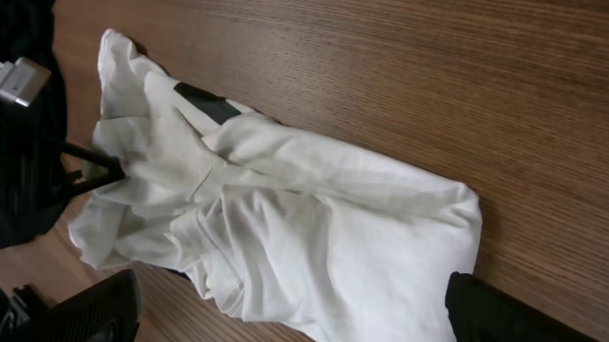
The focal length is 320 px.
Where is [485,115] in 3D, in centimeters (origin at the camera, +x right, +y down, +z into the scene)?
(11.6, -3.6, 20.5)

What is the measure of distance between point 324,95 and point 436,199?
11.5 centimetres

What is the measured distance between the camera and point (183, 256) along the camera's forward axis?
28.4 centimetres

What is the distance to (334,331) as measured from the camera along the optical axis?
232 millimetres

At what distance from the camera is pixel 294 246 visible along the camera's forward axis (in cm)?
22.6

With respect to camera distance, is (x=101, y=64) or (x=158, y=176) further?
(x=101, y=64)

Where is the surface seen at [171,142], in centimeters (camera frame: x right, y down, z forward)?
(-13.3, -2.8, 31.7)

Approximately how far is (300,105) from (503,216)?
0.165 m

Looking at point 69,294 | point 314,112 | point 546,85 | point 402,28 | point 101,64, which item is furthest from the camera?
point 69,294

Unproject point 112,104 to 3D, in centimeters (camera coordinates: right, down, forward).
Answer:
(-21.1, -7.3, 34.5)

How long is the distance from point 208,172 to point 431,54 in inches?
8.06

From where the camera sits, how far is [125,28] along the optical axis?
0.361m

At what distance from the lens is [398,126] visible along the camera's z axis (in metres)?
0.230

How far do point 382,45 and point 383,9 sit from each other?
26 millimetres

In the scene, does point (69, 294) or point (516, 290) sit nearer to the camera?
point (516, 290)

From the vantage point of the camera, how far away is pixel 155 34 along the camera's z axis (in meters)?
0.338

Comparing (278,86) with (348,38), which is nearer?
(348,38)

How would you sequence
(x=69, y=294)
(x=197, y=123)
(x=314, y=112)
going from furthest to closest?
(x=69, y=294), (x=197, y=123), (x=314, y=112)

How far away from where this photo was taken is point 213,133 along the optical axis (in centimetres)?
29.2

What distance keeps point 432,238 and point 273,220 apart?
0.107 metres

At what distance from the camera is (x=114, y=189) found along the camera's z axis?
31.8 cm

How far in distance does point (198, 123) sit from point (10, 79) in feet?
0.514

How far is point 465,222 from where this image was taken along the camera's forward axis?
0.658ft
